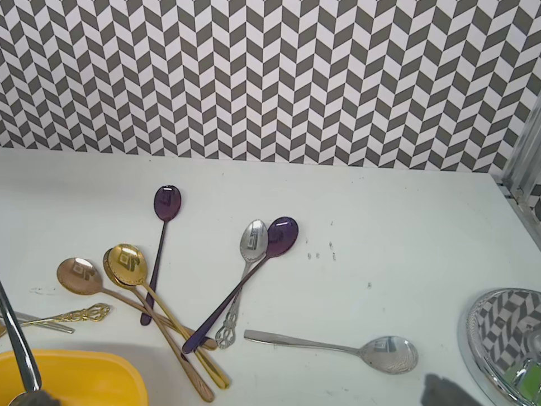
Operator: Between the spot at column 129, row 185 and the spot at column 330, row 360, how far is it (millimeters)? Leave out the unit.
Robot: 365
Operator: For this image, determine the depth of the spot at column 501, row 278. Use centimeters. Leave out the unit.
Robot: 51.0
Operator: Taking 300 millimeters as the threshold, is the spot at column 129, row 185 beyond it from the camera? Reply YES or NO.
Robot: YES
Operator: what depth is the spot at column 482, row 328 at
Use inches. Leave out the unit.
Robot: 17.0
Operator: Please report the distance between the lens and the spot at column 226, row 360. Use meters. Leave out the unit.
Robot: 0.381
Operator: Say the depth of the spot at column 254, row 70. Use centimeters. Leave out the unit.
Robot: 55.9
